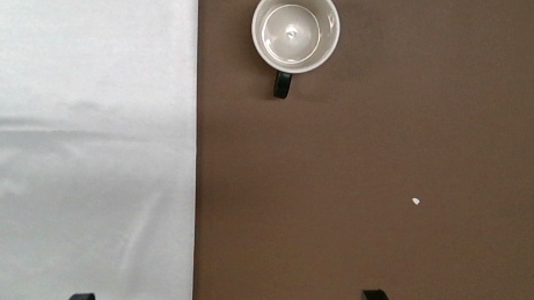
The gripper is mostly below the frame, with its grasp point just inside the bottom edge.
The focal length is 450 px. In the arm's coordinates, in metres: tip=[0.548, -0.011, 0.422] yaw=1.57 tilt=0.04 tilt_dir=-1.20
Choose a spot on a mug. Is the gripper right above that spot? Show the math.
Mug: at (297, 17)
Where the gripper would land: (261, 138)
Offset right in the picture ≈ 0.046 m
Offset up in the picture ≈ 0.151 m
Picture right, in the arm's axes = (cos(yaw), sin(yaw)) = (cos(1.57), sin(1.57)) = (0.001, 1.000)
Picture up, in the arm's axes = (-sin(yaw), cos(yaw)) = (-1.000, 0.001)
Move = offset right * picture right + offset up * picture up = 0.046 * (0.001, 1.000) + 0.151 * (-1.000, 0.001) = (-0.151, 0.046) m
Target = tip + move = (0.548, -0.011) + (-0.151, 0.046) = (0.397, 0.035) m
Distance to move = sqrt((-0.151)^2 + 0.046^2) = 0.158 m
Lined up (within 0.02 m)? 0.158 >= 0.02, so no
